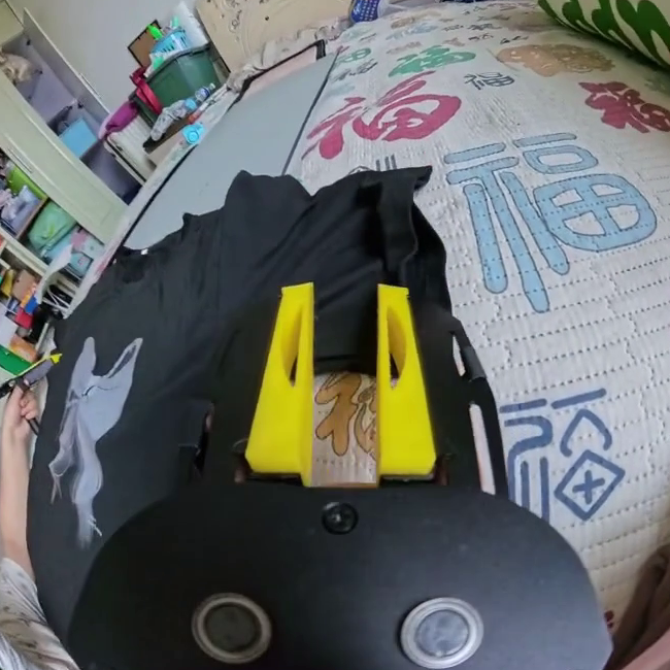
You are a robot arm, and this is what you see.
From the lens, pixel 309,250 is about 0.395 meters away.
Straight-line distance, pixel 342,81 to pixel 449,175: 0.794 meters.
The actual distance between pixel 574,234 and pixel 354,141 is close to 0.457 meters.
